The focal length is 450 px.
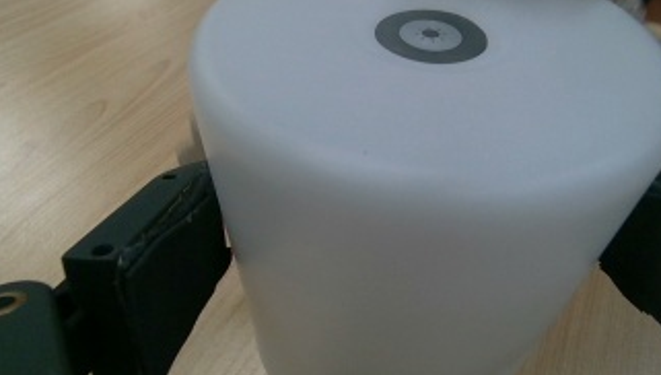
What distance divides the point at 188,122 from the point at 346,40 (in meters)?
0.194

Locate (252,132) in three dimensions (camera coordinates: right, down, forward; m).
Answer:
(-0.010, -0.007, 0.060)

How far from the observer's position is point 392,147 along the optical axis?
56 mm

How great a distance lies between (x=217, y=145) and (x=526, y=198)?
1.70 inches

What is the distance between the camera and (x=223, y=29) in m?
0.073

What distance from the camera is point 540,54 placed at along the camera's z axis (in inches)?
2.69

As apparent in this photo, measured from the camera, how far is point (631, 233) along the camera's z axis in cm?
8.1

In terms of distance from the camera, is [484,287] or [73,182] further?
[73,182]

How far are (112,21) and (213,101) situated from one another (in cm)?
31.6

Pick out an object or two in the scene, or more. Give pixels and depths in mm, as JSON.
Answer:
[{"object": "white cylinder", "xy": [435, 198], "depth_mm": 52}, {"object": "wooden table", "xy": [44, 85], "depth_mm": 274}]

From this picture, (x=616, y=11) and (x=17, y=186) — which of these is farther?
(x=17, y=186)

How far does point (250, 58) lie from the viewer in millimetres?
68

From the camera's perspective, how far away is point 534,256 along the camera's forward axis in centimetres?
5.8

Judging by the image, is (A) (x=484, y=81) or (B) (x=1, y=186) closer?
(A) (x=484, y=81)

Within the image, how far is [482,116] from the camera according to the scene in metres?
0.059

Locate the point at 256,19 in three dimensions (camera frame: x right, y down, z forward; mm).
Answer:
(-12, -28, 76)

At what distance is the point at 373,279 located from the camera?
6.3cm
